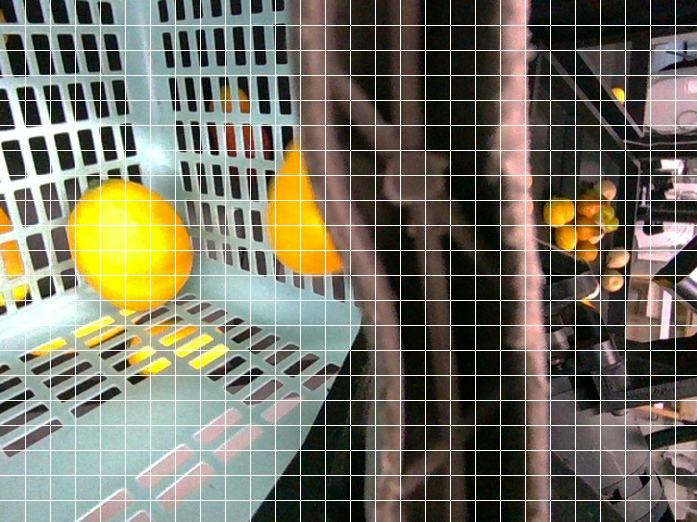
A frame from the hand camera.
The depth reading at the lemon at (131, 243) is 290 millimeters.
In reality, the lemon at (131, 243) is 80 millimeters wide.
